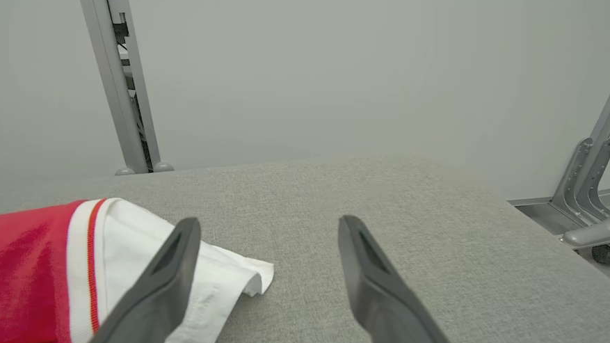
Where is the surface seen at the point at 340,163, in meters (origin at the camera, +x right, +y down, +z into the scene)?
(0.040, -0.009, 0.411)

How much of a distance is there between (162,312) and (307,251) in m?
0.187

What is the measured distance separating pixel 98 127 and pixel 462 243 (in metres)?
0.598

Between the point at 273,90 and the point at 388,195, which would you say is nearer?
the point at 388,195

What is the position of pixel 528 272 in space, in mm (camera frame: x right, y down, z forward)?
(162, 74, 262)

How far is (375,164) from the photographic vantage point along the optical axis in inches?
16.27

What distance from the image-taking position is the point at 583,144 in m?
0.876

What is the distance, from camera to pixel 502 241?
294 millimetres

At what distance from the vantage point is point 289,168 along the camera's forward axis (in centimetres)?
40.0

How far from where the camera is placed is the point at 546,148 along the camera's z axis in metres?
0.863

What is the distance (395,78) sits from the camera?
0.691 metres

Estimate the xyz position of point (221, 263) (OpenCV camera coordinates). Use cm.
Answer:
(-4.7, 5.1, 18.5)

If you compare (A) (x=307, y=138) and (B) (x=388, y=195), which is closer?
(B) (x=388, y=195)

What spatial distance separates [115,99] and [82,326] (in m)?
0.520

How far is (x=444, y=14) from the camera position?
655mm

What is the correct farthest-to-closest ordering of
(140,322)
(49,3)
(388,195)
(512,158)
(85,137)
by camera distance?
(512,158) → (85,137) → (49,3) → (388,195) → (140,322)

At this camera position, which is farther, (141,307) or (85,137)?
(85,137)

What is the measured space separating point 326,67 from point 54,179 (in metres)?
0.556

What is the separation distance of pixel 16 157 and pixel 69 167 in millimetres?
92

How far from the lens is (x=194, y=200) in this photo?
0.310 metres

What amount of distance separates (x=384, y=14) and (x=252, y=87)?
260 millimetres

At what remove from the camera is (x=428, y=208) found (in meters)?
0.328

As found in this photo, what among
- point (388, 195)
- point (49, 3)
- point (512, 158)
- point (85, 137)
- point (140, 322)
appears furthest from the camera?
point (512, 158)
